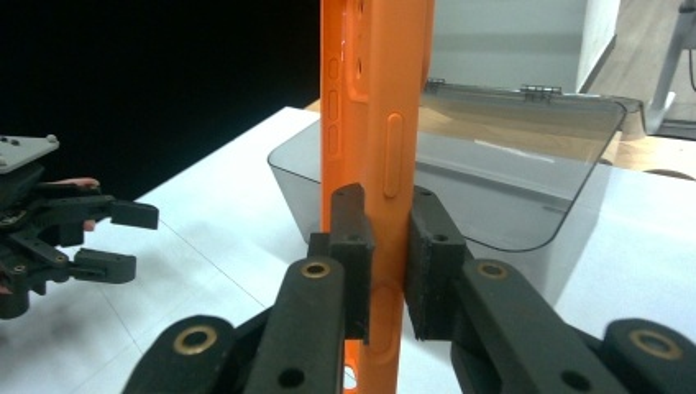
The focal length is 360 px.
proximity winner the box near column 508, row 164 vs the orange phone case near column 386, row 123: The orange phone case.
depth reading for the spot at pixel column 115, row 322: 0.334 metres.
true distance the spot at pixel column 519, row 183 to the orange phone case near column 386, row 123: 0.316 metres.
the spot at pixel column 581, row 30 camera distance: 1.276 metres.
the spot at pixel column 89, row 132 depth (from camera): 0.771 metres.
